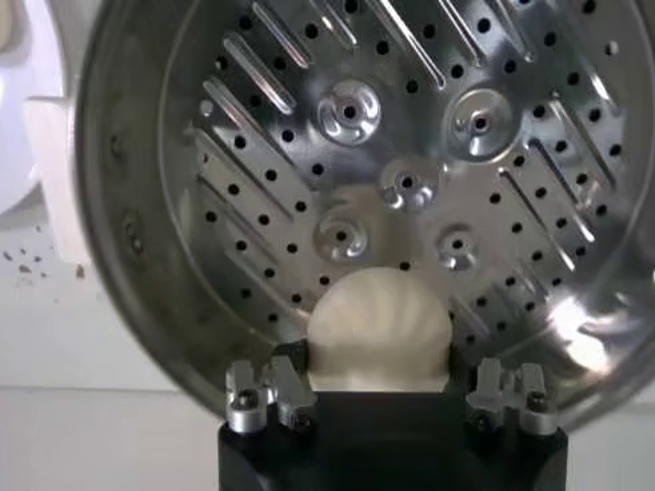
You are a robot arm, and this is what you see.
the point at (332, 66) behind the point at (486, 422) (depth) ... 8.6 centimetres.
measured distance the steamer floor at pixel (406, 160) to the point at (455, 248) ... 6.5 centimetres.
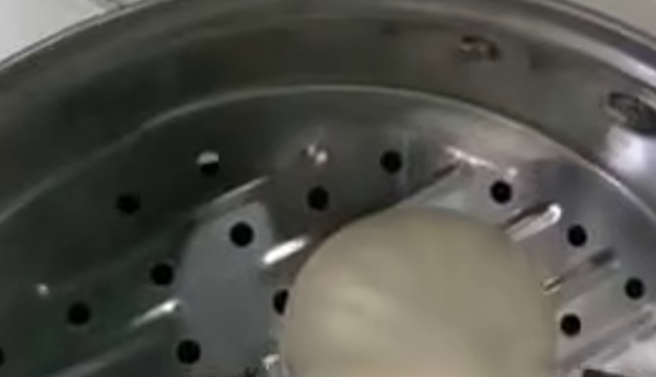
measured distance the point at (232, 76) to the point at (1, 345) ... 10.3 centimetres.
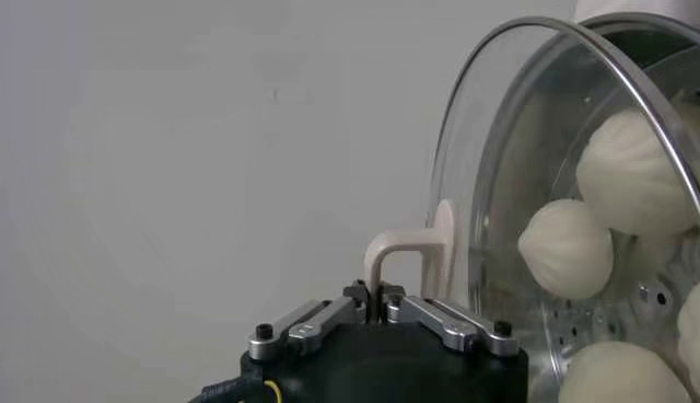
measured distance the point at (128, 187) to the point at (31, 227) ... 18.1 centimetres.
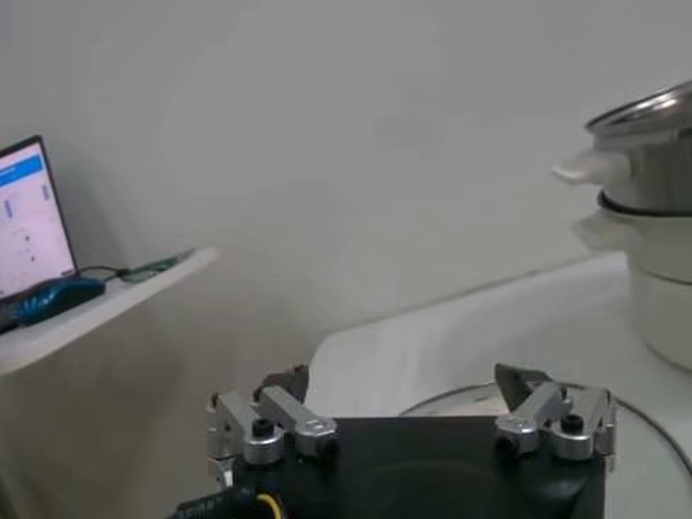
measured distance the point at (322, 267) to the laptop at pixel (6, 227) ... 52.4 centimetres.
